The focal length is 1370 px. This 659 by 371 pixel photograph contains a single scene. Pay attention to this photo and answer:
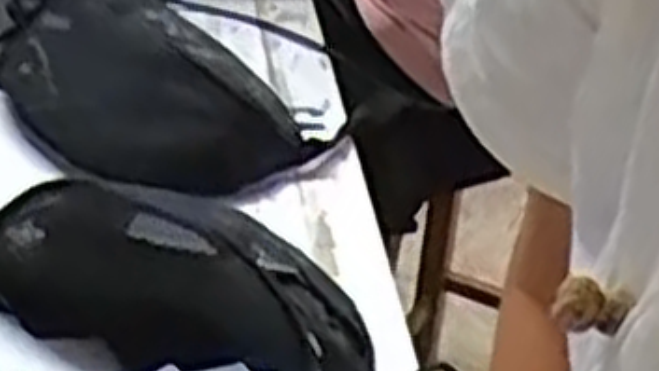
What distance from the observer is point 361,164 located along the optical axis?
3.487 ft

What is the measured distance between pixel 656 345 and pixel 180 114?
761mm

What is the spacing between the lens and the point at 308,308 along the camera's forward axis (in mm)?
846

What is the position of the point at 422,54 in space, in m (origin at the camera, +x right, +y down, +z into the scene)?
(0.085, -0.119, 1.241)

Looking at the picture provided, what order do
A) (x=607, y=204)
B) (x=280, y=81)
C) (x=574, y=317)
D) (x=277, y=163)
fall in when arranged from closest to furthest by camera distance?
(x=574, y=317), (x=607, y=204), (x=277, y=163), (x=280, y=81)

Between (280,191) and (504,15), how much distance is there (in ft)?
2.103

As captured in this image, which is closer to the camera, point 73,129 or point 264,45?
point 73,129

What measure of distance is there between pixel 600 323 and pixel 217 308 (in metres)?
0.540

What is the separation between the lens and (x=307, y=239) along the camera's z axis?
1013 millimetres

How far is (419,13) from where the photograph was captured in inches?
50.53

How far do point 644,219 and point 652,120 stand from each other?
0.88 inches

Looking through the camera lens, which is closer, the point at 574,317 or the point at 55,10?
the point at 574,317

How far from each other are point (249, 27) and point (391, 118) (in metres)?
0.180

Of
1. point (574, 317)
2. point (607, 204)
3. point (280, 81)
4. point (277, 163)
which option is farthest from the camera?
point (280, 81)

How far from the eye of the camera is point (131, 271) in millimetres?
892

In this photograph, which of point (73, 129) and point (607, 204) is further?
point (73, 129)

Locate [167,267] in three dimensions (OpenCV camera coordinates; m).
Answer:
(-0.104, 0.053, 0.878)

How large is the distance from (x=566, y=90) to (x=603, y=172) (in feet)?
0.079

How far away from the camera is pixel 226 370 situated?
2.613 feet

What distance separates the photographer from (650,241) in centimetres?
30.6

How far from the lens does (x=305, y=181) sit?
3.417 ft

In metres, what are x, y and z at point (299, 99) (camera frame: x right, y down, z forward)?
(-0.025, -0.072, 1.153)

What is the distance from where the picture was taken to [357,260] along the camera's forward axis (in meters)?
1.017
